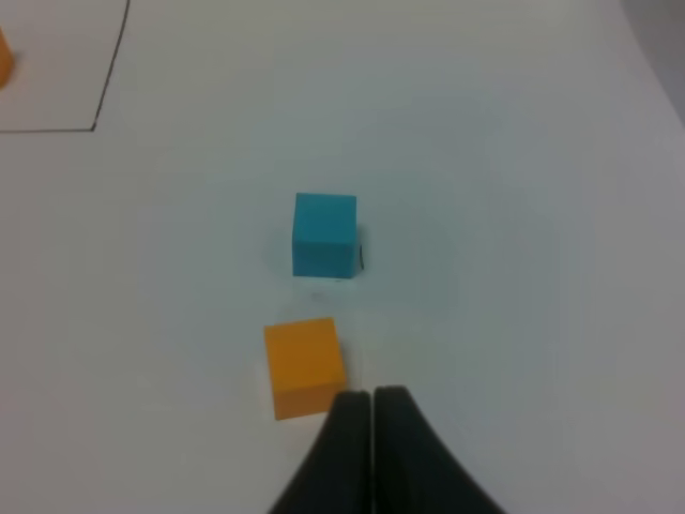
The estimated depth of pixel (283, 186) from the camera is 49.1 cm.
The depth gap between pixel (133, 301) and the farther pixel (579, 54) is 18.5 cm.
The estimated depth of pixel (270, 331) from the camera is 37.2 cm.
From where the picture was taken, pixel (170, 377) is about 39.5 cm away.
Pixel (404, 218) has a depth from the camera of 47.9 cm.
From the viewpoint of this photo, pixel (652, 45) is 62.4 cm away.
